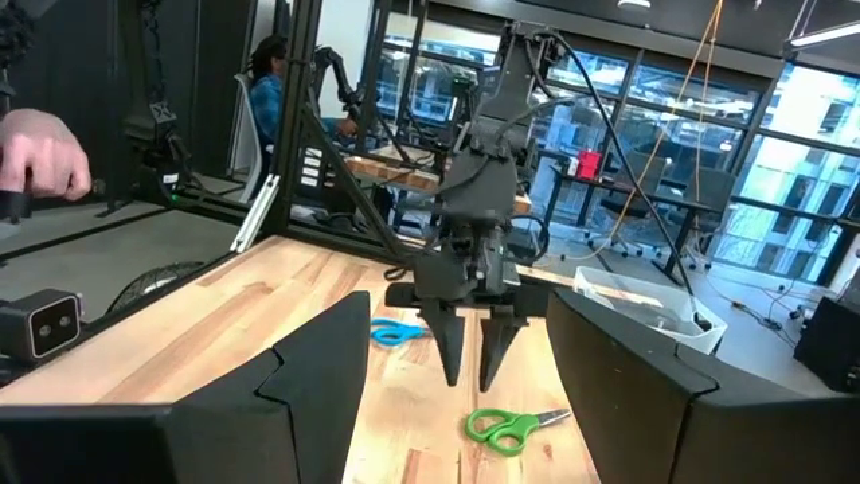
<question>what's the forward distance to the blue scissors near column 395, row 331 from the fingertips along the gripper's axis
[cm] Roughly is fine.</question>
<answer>37 cm</answer>
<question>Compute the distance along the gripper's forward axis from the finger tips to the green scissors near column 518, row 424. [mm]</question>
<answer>242 mm</answer>
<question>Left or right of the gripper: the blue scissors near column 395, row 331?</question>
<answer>left</answer>
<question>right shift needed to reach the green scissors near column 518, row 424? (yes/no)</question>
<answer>yes</answer>
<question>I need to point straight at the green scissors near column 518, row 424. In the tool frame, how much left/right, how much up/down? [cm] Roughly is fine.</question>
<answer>8 cm to the right and 27 cm down</answer>
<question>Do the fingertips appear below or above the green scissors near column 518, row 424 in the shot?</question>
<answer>above</answer>
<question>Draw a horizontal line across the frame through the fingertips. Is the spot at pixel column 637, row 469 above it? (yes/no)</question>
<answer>no</answer>
